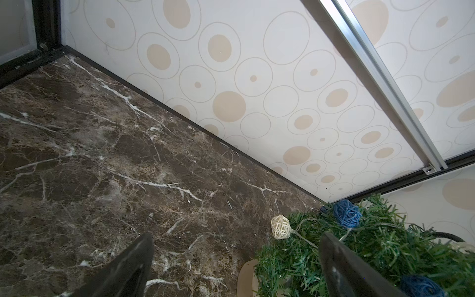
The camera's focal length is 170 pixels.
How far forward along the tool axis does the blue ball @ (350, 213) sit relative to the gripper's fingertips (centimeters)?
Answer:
9 cm
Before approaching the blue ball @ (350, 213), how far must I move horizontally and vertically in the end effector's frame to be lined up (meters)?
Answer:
0.15 m right and 0.08 m down
